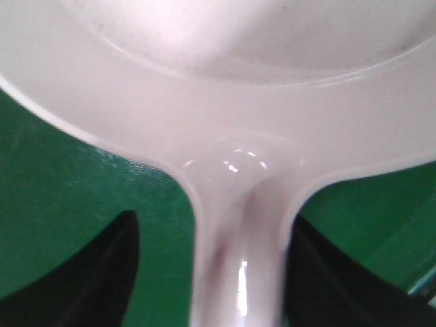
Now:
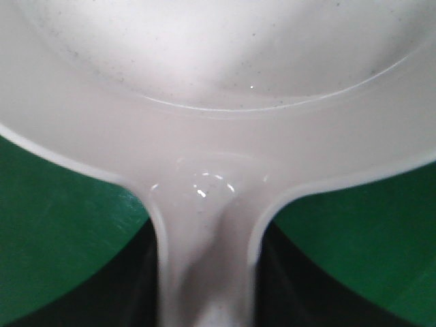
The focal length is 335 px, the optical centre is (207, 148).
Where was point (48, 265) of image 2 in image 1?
[19, 206]
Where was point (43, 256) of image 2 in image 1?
[14, 196]
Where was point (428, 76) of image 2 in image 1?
out of view
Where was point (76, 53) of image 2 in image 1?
out of view
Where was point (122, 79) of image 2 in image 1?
out of view
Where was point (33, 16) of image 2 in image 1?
out of view
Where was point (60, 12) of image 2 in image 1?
out of view
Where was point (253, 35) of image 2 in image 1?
out of view
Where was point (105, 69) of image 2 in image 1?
out of view
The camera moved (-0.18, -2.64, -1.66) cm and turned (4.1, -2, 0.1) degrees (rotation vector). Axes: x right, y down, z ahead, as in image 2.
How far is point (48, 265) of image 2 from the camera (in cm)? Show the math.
In image 1: (19, 206)
Lens distortion: small
Corrected for the turn = (19, 206) rotated by (-4.1, 2, -0.1) degrees = (32, 230)
Parallax in y = 230 - 265 = -35 px
Pixels from centre = 230 - 148 = 82 px
Depth = (focal length · move down - pixels from centre · move ahead) / parallax = (335 · (-2.64) - 82 · (-1.66)) / (-35) = (-884.4 - (-136.12)) / (-35) = -748.28 / (-35) = 21.4 cm
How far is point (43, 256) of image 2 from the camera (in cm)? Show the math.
In image 1: (14, 196)
Lens distortion: small
Corrected for the turn = (14, 196) rotated by (-4.1, 2, -0.1) degrees = (27, 220)
Parallax in y = 220 - 256 = -36 px
Pixels from centre = 220 - 148 = 72 px
Depth = (focal length · move down - pixels from centre · move ahead) / parallax = (335 · (-2.64) - 72 · (-1.66)) / (-36) = (-884.4 - (-119.52)) / (-36) = -764.88 / (-36) = 21.2 cm
